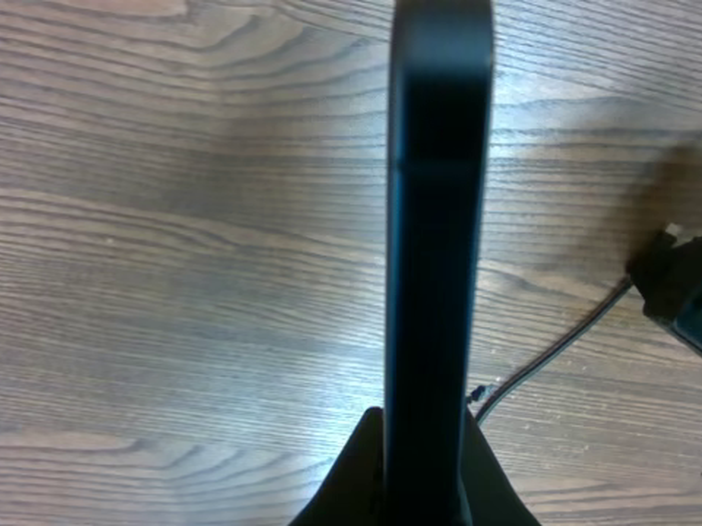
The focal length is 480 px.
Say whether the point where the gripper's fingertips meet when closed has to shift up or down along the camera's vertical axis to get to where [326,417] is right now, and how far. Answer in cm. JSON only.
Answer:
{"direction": "down", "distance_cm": 7.6}

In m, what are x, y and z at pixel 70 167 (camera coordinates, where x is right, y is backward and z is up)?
(-0.164, -0.296, 0.057)

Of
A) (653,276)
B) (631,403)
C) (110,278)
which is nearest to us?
(653,276)

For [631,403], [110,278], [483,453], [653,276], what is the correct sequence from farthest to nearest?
[631,403], [110,278], [653,276], [483,453]

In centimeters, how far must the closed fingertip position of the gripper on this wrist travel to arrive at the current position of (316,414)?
25.9

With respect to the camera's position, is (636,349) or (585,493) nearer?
(636,349)

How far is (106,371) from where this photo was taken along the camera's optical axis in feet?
1.085

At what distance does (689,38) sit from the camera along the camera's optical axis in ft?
0.904

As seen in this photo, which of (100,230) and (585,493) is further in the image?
(585,493)

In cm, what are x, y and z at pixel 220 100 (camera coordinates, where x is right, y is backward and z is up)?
(-7.6, -28.6, 9.5)

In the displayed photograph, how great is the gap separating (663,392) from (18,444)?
464 mm

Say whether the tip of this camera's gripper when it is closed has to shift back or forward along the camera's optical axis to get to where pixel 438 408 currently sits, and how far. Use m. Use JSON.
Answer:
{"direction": "back", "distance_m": 0.039}

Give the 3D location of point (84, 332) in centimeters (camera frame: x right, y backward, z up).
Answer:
(-17.1, -32.3, -4.5)

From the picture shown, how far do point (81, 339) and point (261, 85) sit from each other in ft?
0.657

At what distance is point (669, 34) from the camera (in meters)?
0.275

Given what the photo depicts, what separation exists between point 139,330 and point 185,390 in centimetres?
5.1

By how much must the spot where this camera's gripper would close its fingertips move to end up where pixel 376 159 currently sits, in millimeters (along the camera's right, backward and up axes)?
(8, -200, 98)

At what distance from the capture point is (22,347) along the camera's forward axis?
0.325 m

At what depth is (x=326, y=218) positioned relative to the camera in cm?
30.5

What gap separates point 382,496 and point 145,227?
27.9cm

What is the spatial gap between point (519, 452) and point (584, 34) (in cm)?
29.5

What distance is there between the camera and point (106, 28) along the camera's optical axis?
27.7 cm

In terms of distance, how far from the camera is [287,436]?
1.132ft

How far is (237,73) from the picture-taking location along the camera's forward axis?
28.3 centimetres

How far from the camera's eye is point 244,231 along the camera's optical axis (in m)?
0.306

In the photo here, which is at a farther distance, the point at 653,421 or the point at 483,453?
the point at 653,421

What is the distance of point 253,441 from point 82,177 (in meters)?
0.206
